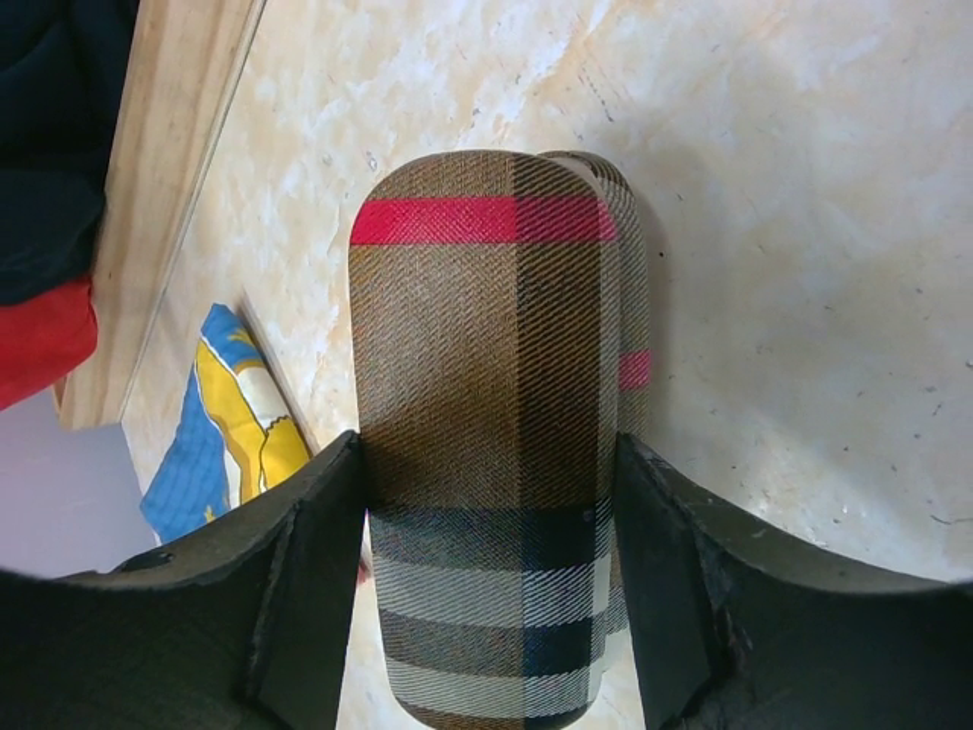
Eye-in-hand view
Q: how much further forward from the fingertips to the plaid case @ (484, 266)
Use millimeters. Leave out the unit.
A: 12
Q: How far are you from the cloth @ (49, 333)? Measure from the fingertips. Use millimeters. Leave out the unit.
A: 400
Q: how much to nudge the hand left or right for the plaid case @ (484, 266)
Use millimeters. Leave out the unit. Count right as positive.
A: -3
